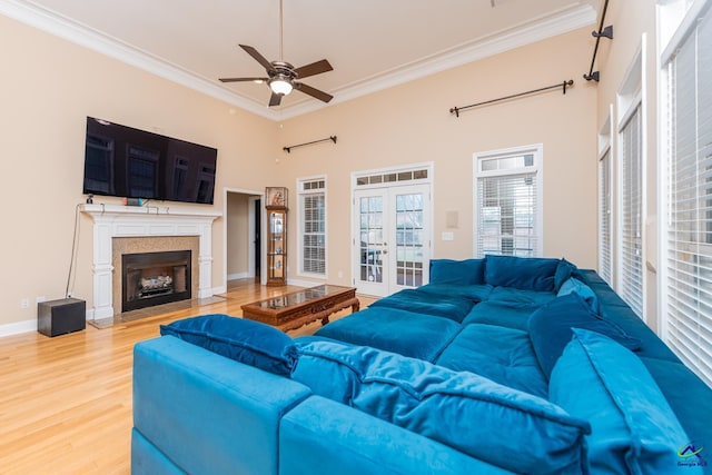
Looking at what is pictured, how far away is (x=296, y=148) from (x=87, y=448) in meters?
5.85

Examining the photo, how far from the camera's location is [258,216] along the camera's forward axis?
26.6 feet

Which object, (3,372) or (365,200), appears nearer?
(3,372)

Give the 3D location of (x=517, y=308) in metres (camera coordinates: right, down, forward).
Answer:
(1.42, 0.62, 2.71)

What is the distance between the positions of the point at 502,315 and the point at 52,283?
206 inches

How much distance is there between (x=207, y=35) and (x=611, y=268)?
5.63 metres

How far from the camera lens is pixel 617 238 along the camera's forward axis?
2637 millimetres

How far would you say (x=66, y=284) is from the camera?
4.03 meters

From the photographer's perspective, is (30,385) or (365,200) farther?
(365,200)

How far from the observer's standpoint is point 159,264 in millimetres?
5000

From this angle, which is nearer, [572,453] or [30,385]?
[572,453]

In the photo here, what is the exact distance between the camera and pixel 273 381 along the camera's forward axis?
96cm

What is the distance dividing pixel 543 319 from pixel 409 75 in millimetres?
4754

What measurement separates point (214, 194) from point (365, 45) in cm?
364

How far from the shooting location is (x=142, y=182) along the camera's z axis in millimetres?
4695

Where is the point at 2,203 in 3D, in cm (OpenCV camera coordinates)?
(-407, -40, 357)

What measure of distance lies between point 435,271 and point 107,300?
15.1ft

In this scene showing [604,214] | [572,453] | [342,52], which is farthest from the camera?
[342,52]

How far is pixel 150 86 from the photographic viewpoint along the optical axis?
487 cm

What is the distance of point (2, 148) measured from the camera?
11.7 ft

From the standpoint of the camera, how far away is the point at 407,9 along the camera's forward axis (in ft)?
12.6

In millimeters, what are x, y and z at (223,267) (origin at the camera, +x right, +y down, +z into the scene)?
(-2576, 582, 5996)

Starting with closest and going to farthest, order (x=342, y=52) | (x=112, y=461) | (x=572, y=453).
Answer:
(x=572, y=453)
(x=112, y=461)
(x=342, y=52)
